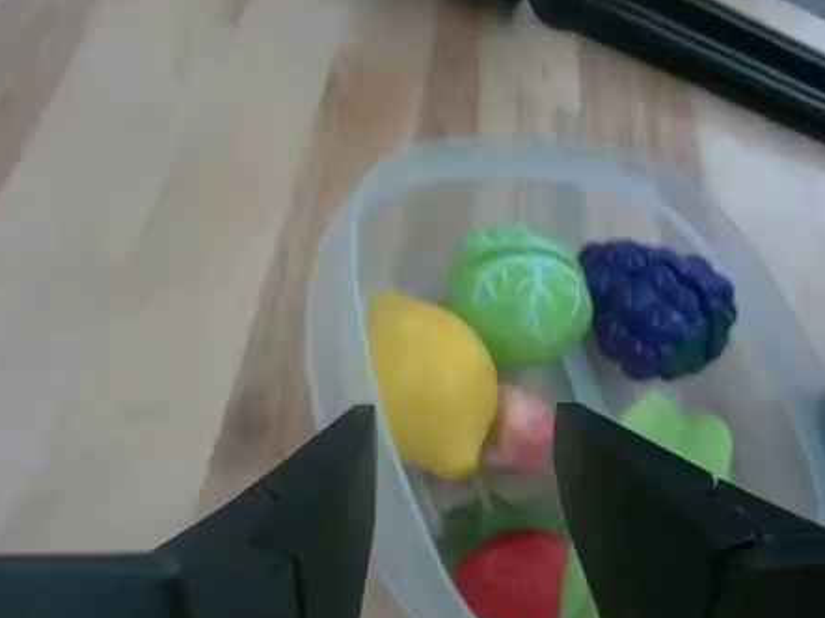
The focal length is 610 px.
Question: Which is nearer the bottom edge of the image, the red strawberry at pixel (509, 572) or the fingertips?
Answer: the red strawberry at pixel (509, 572)

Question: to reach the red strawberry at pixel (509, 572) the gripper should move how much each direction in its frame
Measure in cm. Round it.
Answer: right by 2, down by 6, forward by 3

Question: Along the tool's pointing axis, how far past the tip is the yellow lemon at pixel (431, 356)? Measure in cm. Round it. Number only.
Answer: 5

